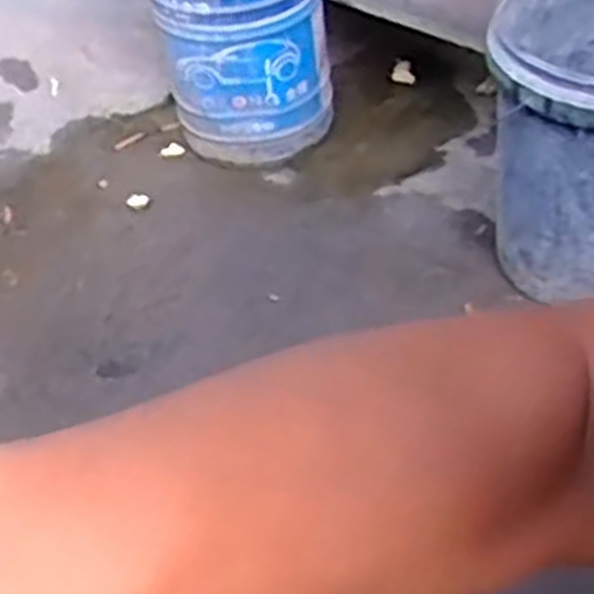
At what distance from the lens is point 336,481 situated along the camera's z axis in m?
0.230

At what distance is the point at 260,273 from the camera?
53.28 inches

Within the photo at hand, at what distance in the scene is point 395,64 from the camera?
1.718 m

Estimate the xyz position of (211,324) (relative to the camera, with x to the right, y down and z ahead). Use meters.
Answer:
(-0.120, 0.040, 1.317)

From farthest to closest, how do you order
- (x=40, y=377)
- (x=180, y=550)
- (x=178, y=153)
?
(x=178, y=153), (x=40, y=377), (x=180, y=550)

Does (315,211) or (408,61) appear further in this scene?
(408,61)

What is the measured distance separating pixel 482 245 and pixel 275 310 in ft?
1.093

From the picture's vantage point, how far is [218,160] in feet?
5.311

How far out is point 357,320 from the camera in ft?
4.318

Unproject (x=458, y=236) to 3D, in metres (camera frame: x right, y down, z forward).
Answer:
(0.246, -0.093, 1.410)

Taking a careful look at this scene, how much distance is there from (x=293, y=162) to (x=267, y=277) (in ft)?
1.090

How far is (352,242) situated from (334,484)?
1.158m

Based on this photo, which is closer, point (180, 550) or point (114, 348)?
point (180, 550)

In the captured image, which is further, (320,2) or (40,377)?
(320,2)

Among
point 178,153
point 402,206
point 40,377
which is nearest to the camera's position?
point 40,377

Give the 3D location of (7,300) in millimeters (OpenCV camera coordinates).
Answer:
(-432, 6, 1421)

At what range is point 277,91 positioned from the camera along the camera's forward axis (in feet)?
4.916

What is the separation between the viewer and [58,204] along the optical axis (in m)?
1.577

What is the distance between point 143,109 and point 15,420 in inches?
26.51

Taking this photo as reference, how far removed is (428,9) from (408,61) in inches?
9.54

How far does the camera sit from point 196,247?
4.661ft

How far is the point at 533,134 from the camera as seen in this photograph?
1098 millimetres

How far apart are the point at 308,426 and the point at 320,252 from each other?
1.134 meters
